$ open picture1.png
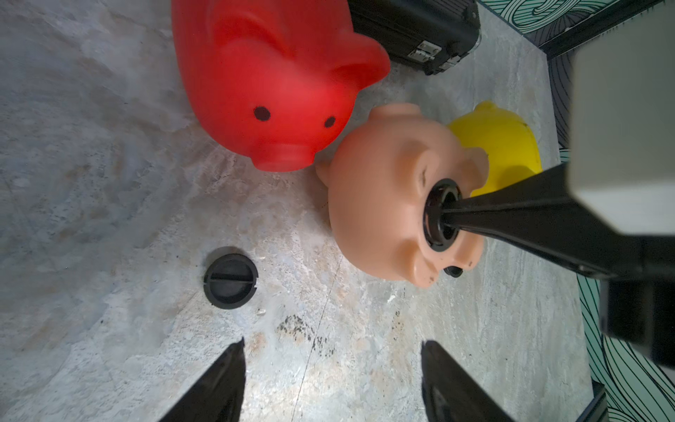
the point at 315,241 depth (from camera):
210 mm
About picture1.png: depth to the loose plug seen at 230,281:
168 mm
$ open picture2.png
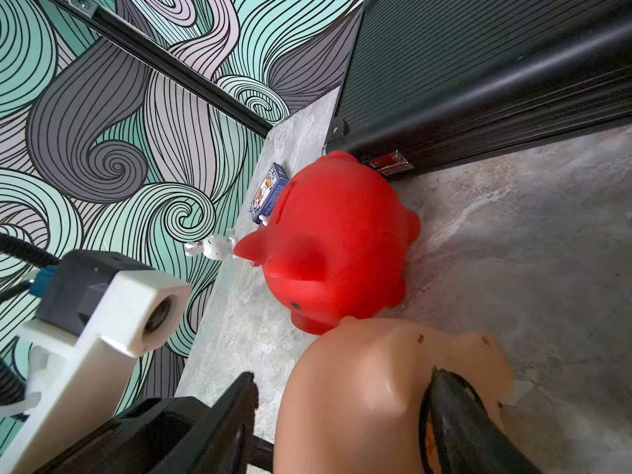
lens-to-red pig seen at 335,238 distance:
161 mm
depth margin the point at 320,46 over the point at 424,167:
224 mm
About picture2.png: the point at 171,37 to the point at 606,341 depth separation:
423 mm
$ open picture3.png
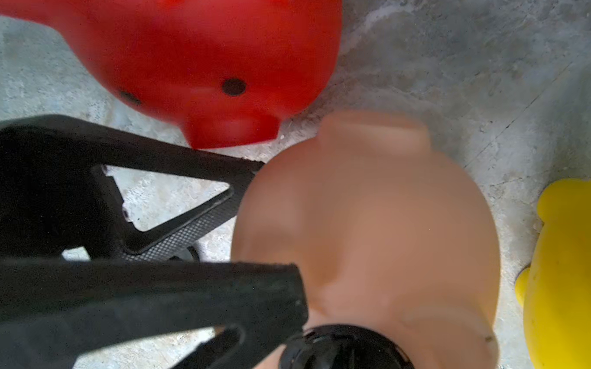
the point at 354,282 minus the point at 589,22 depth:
-54 mm
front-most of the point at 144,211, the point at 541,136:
the point at 541,136
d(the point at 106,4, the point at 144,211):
141 mm
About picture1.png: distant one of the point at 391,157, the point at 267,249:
the point at 267,249
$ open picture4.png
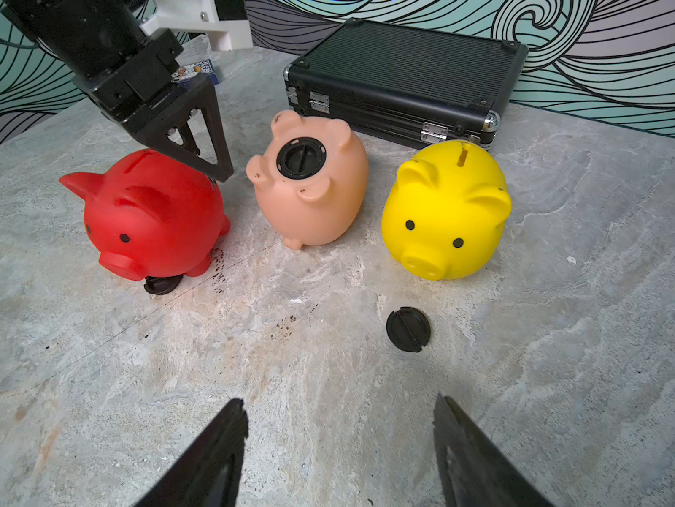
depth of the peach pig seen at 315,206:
237 mm
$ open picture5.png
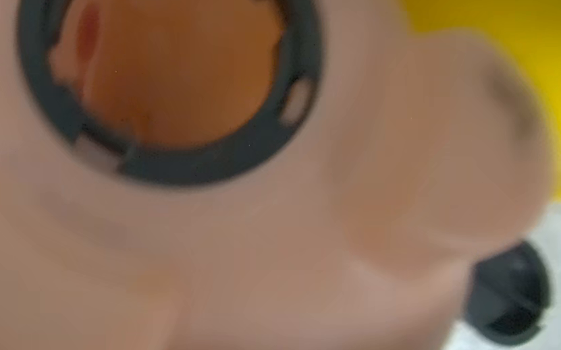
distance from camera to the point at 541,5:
120 mm
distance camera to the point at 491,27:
129 mm
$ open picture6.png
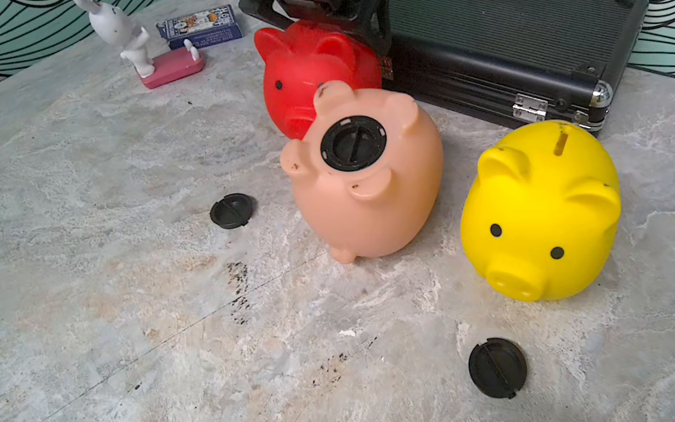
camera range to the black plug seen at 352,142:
275 mm
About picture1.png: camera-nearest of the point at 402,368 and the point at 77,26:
the point at 77,26
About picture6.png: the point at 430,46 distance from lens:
395 mm
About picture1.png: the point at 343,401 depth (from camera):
211 mm
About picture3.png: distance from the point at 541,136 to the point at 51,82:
291 mm
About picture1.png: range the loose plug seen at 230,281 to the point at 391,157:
135 mm
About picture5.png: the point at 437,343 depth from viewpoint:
83 mm
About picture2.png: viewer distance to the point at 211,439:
72 mm
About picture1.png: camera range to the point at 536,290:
419 mm
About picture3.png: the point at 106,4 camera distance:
88 mm
